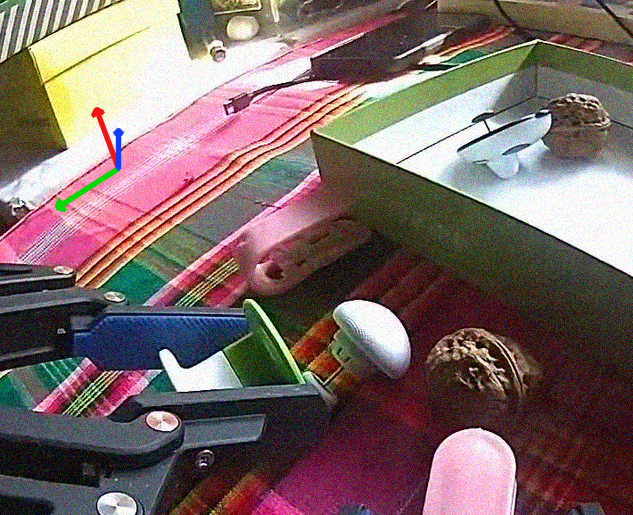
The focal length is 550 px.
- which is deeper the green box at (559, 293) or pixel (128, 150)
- Farther: pixel (128, 150)
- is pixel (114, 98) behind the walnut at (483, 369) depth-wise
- Yes.
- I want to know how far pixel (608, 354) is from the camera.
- I'd estimate 134 mm.
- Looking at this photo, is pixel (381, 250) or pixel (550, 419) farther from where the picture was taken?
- Probably pixel (381, 250).
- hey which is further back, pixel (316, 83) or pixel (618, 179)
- Pixel (316, 83) is the more distant one.
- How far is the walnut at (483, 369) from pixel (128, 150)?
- Roughly 318 mm.
